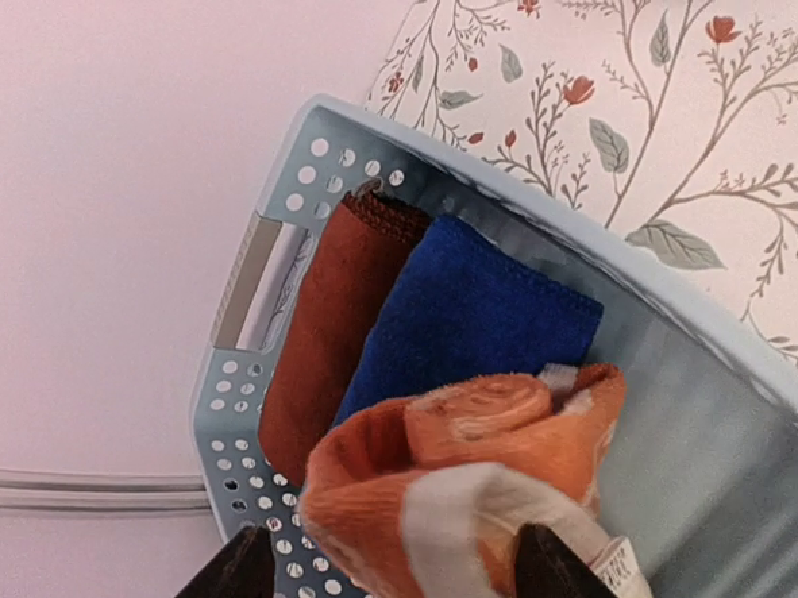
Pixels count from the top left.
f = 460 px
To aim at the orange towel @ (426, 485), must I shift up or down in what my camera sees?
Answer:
up
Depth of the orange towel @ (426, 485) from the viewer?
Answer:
~9.0 centimeters
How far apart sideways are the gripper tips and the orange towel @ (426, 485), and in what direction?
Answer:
0.6 centimeters right
